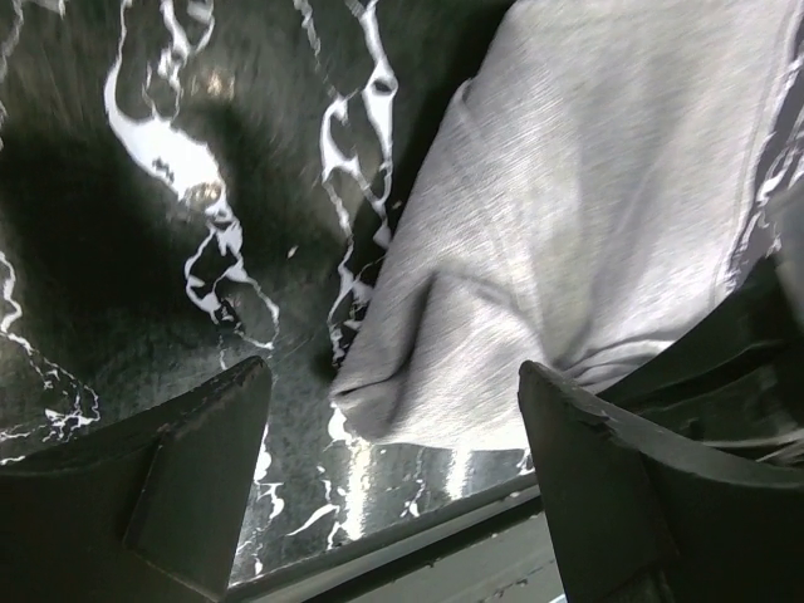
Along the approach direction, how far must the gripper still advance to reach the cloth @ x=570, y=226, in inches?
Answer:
3.4 in along the approach axis.
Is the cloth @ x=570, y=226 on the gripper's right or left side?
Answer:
Right, no doubt.
